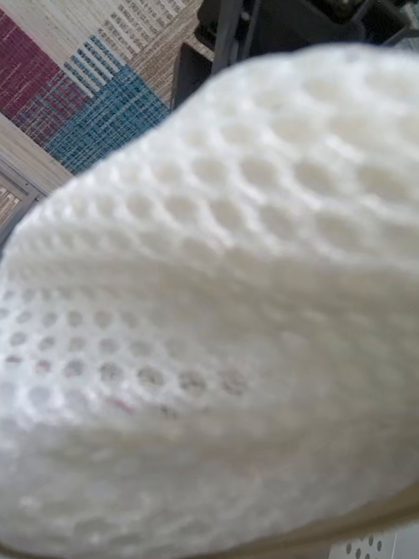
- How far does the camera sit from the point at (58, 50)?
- Maybe 24.1 in.
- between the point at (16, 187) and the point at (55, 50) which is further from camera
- The point at (16, 187) is the more distant one.
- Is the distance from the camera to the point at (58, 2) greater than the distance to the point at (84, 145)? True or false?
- false
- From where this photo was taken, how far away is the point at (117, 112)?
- Roughly 26.5 in.
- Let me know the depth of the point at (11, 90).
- It's about 25.4 in away.
